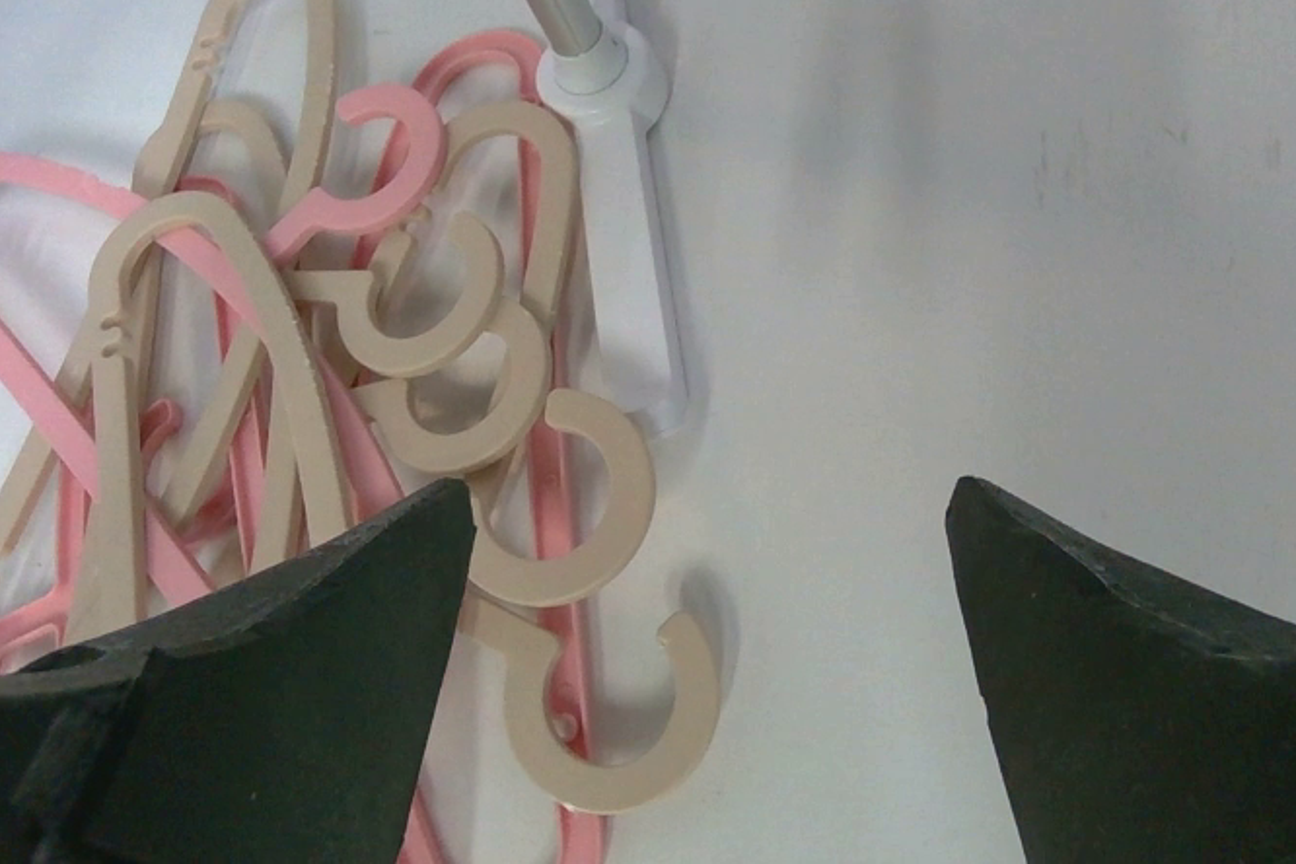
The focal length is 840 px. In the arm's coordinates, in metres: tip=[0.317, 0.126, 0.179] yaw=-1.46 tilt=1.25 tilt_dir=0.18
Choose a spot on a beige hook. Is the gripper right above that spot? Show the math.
Beige hook: at (606, 791)
Going straight down, the gripper lands at: (810, 597)
Offset right in the image ≈ -0.072 m
Offset up in the image ≈ -0.064 m
Image right, in the arm's axes = (cos(yaw), sin(yaw)) = (cos(-1.46), sin(-1.46)) = (0.111, -0.994)
Image up, in the arm's axes = (-sin(yaw), cos(yaw)) = (0.994, 0.111)
Move = offset right × image right + offset up × image up = -0.072 × (0.111, -0.994) + (-0.064) × (0.994, 0.111) = (-0.072, 0.064) m
New position = tip + move = (0.317, 0.126) + (-0.072, 0.064) = (0.245, 0.190) m
Distance to move = √((-0.072)² + 0.064²) = 0.096 m
Lined up (within 0.02 m)? 0.096 ≥ 0.02, so no
